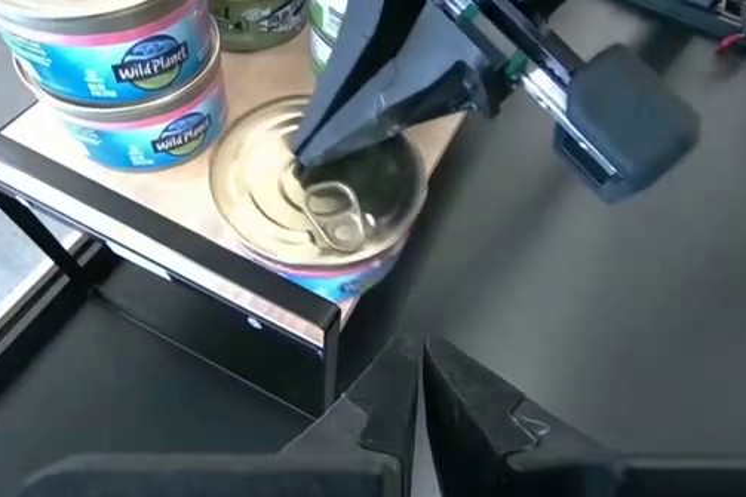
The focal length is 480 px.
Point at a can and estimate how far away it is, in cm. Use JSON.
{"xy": [321, 230], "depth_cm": 19.2}
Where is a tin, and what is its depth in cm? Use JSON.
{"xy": [146, 135], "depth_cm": 21.4}
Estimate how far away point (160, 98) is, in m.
0.20
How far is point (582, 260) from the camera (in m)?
0.42
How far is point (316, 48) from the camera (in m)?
0.26
